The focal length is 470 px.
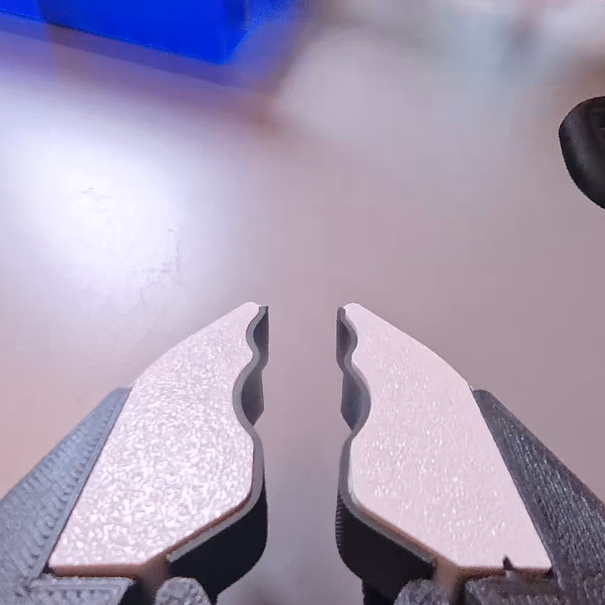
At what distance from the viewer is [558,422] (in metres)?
0.185

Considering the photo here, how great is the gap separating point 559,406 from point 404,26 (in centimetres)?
36.6

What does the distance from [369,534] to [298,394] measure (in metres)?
0.115

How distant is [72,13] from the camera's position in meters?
0.346

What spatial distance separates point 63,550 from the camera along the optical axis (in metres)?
0.062

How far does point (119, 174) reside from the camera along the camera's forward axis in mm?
257

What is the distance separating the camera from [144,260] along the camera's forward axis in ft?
0.716

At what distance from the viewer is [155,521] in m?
0.066

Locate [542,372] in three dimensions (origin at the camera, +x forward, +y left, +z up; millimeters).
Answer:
(201, -104, -32)

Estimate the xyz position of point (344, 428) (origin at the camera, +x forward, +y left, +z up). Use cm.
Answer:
(17.4, -1.6, -4.9)

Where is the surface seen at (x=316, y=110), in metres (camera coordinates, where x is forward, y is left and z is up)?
(0.322, -0.010, 0.123)

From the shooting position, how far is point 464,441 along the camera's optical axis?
0.081 m

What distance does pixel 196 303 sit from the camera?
20.6 cm

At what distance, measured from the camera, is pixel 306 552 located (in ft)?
0.472
